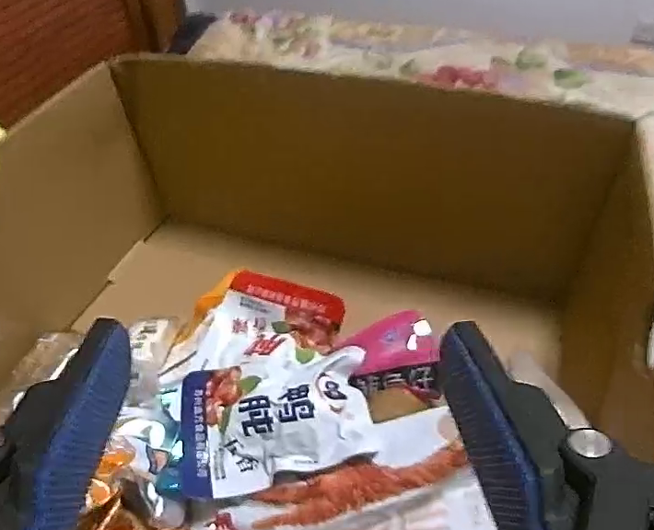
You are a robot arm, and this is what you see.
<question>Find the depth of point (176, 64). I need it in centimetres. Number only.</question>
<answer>30.5</answer>
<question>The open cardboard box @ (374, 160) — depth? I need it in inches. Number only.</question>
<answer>11.8</answer>
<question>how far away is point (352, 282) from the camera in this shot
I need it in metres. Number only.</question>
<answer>0.343</answer>
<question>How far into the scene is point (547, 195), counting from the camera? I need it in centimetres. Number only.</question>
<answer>27.3</answer>
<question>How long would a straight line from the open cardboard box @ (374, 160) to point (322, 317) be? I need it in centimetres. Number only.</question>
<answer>8.8</answer>
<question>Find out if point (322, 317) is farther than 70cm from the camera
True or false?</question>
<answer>False.</answer>
